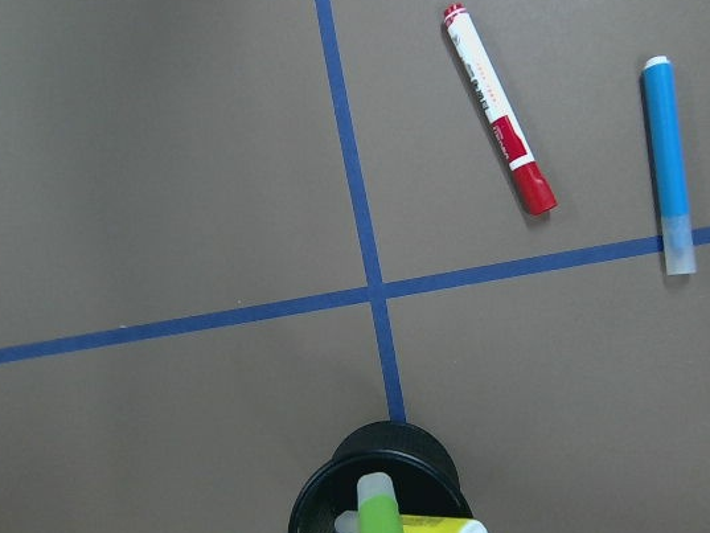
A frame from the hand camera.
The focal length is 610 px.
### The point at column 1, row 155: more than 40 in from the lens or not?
No.

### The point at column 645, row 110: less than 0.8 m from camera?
Yes.

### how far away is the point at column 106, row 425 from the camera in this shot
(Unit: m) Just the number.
0.420

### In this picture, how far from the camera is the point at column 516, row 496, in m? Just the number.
0.386

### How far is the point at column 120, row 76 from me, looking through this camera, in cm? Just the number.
43.3

